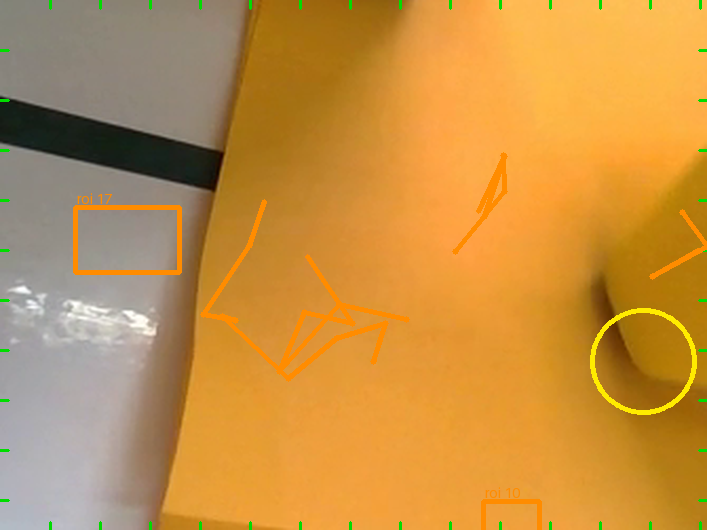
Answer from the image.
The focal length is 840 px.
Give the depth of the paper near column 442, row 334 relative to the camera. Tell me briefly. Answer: Around 91 mm.
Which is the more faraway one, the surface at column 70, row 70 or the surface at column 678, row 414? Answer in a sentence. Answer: The surface at column 678, row 414 is the more distant one.
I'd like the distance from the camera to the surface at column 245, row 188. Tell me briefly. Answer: Approximately 83 mm.
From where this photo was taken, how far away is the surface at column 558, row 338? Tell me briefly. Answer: Roughly 99 mm.
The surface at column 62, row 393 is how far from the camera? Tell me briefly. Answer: Approximately 74 mm.
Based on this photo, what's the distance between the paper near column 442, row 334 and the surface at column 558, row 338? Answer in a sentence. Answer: It's about 17 mm.
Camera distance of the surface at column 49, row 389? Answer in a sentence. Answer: It's roughly 74 mm from the lens.
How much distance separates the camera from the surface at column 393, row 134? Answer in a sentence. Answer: That's 91 mm.
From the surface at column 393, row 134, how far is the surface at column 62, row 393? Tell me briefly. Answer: Around 42 mm, point to point.
